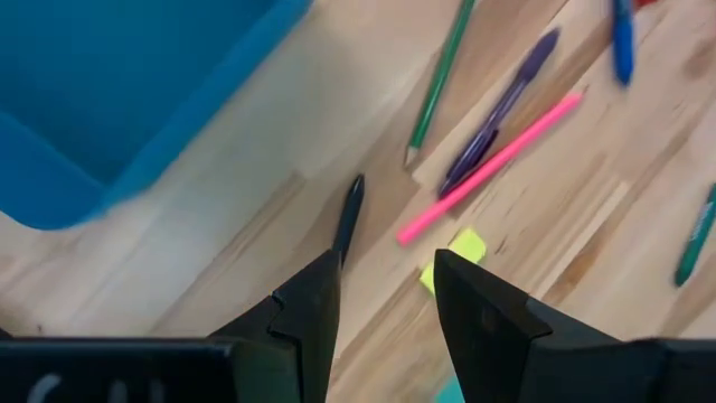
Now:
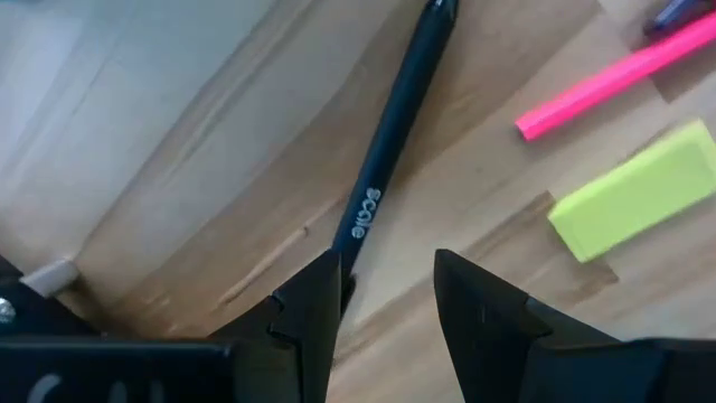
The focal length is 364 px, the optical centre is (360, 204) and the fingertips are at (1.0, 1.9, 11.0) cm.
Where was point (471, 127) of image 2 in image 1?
[376, 240]
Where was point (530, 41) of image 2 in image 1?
[395, 201]
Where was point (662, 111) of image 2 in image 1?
[455, 224]
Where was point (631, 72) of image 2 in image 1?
[440, 209]
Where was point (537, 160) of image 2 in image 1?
[409, 252]
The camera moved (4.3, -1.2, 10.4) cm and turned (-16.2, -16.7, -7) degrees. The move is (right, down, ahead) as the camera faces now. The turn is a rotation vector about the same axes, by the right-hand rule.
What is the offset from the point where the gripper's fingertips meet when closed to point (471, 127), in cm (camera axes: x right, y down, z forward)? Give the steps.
In image 1: (376, 240)
Lens distortion: small
With the camera's turn undone = (376, 240) rotated by (16.2, 16.7, 7) degrees = (490, 144)
Shift in x = 490 − 471 = 19 px
Pixels from centre = 490 − 360 = 130 px
Depth = (focal length × move right − pixels from centre × move ahead) ÷ shift = (364 × 4.3 − 130 × 10.4) ÷ 19 = (1565.2 − 1352) ÷ 19 = 213.2 ÷ 19 = 11.2 cm
Right of the camera = (x − centre x) × depth ÷ focal length = (471 − 360) × 11.2 ÷ 364 = 3.4 cm
Down from the camera = (y − centre y) × depth ÷ focal length = (127 − 204) × 11.2 ÷ 364 = -2.4 cm
Offset = (right, down, depth) − fingertips = (3.4, -2.4, 11.2) − (1.0, 1.9, 11.0) = (2.4, -4.3, 0.2) cm
Between the fingers? no
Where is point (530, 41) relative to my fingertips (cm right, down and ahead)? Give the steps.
In image 1: (395, 201)
Lens distortion: small
With the camera's turn undone = (395, 201) rotated by (16.2, 16.7, 7) degrees = (520, 102)
Shift in y = 102 − 41 = 61 px
Pixels from centre = 102 − 204 = -102 px
Depth = (focal length × move down − pixels from centre × move ahead) ÷ shift = (364 × (-1.2) − (-102) × 10.4) ÷ 61 = (-436.8 − (-1060.8)) ÷ 61 = 624 ÷ 61 = 10.2 cm
Right of the camera = (x − centre x) × depth ÷ focal length = (530 − 360) × 10.2 ÷ 364 = 4.8 cm
Down from the camera = (y − centre y) × depth ÷ focal length = (41 − 204) × 10.2 ÷ 364 = -4.6 cm
Offset = (right, down, depth) − fingertips = (4.8, -4.6, 10.2) − (1.0, 1.9, 11.0) = (3.8, -6.5, -0.8) cm
Between the fingers? no
